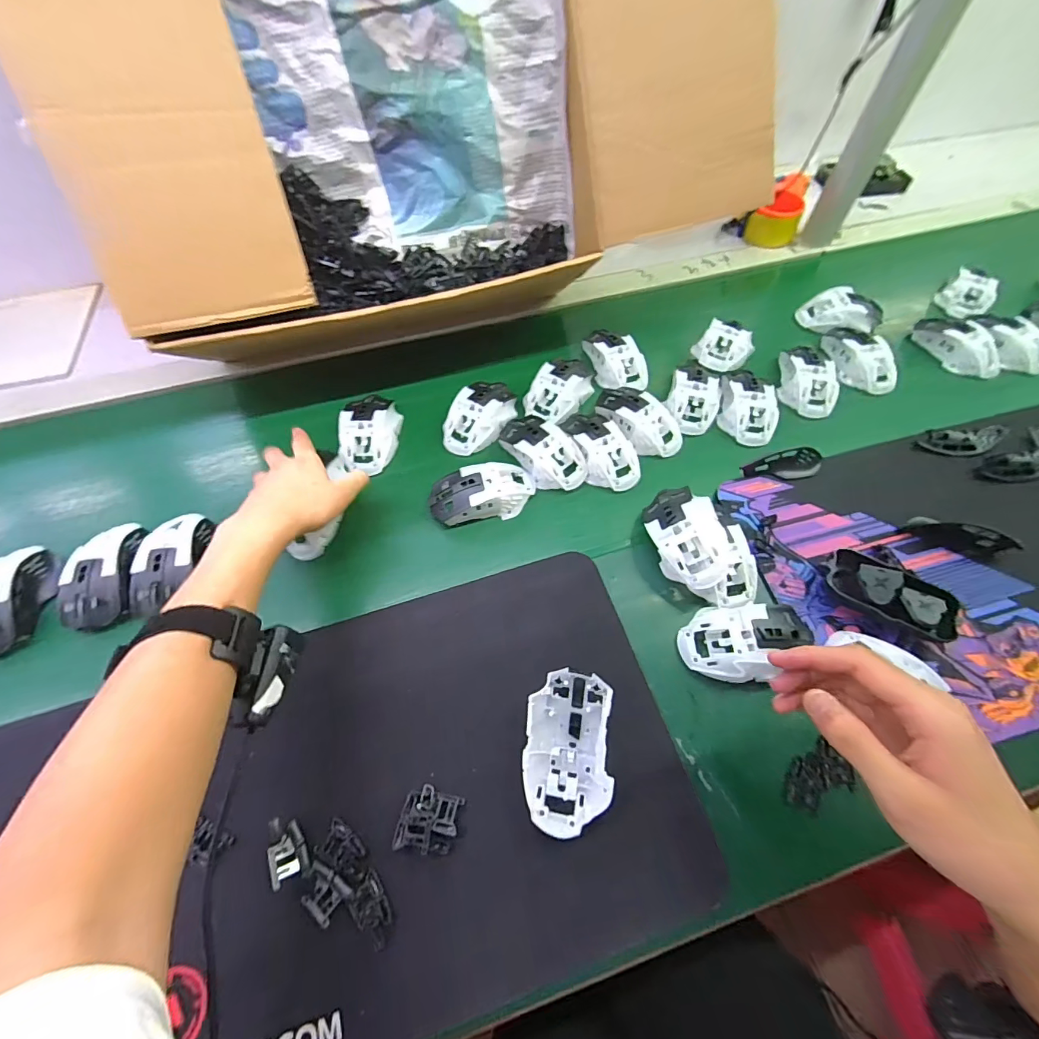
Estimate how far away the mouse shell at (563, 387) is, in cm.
57.5
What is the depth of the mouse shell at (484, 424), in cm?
55.4
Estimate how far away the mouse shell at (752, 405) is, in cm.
55.1
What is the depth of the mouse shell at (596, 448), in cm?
52.3
